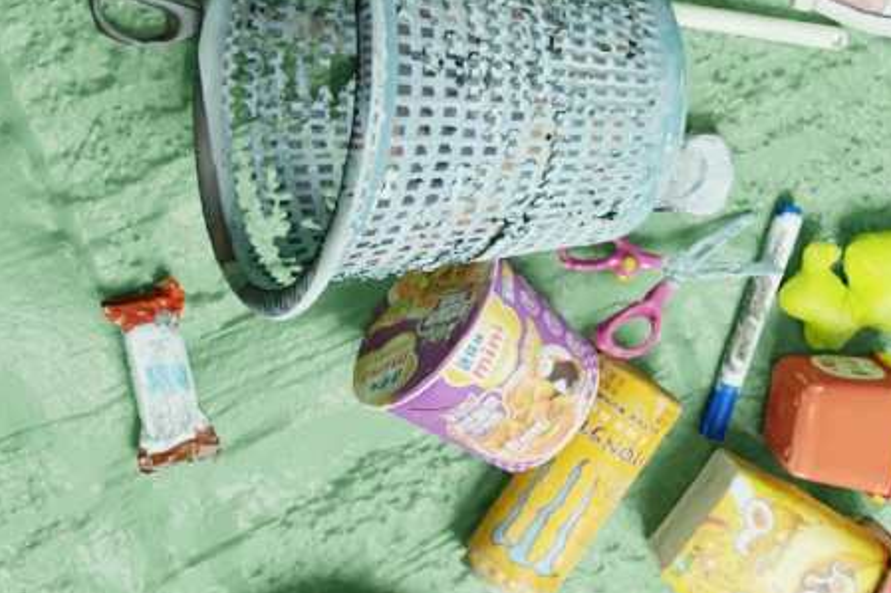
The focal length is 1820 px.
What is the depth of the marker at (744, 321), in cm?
107.3
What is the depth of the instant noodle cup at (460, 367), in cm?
98.7
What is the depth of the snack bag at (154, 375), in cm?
97.4
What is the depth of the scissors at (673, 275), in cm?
103.4
